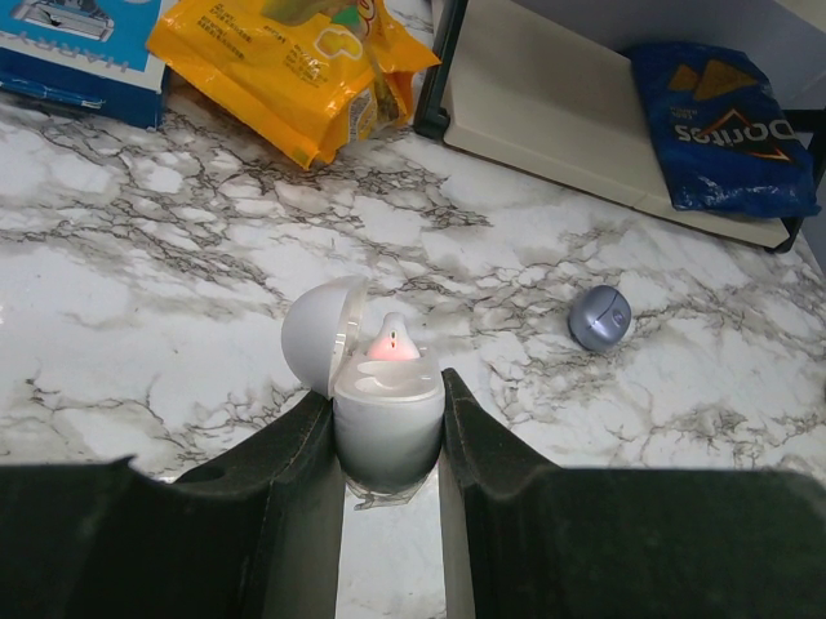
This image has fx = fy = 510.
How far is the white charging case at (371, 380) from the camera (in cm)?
10.8
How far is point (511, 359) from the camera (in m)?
0.385
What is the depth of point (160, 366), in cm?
27.5
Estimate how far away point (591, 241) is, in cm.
49.1
